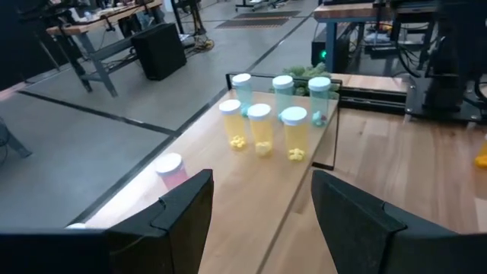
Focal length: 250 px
(1) To crop the yellow bottle at (259, 110) out of the photo while keeping the pink bottle at (170, 164), which edge should you trim from: top or bottom?
Solution: top
(2) From the camera's view, can you rule out the pink bottle at (170, 164) being to the left of the yellow bottle at (259, 110)?
Solution: no
(3) If a detector's box for the white cap at (293, 114) landed squarely on the pink bottle at (170, 164), is the box displaced to the left or right of where it belongs?
Solution: left
